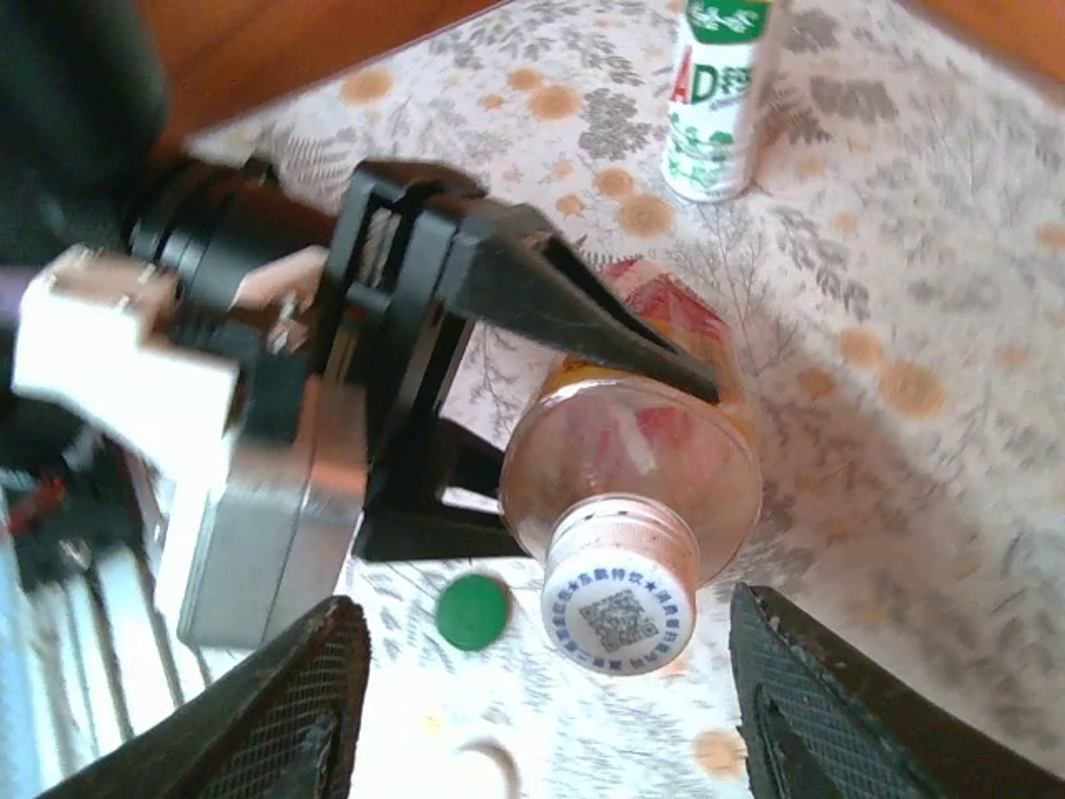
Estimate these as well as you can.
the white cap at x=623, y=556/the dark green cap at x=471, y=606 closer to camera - the white cap
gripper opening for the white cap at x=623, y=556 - 0.028 metres
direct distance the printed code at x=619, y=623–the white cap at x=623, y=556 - 0.015 metres
